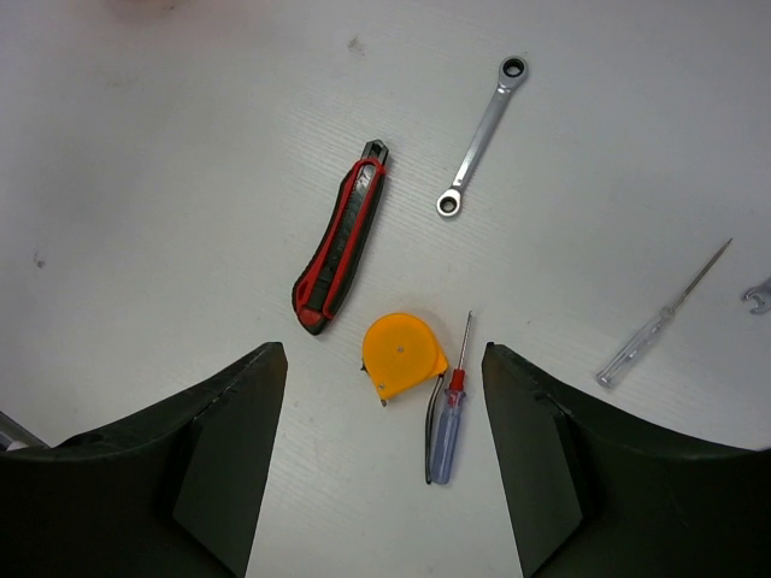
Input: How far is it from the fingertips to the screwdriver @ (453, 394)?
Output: Around 20.8 centimetres
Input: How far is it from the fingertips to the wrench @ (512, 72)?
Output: Around 31.1 centimetres
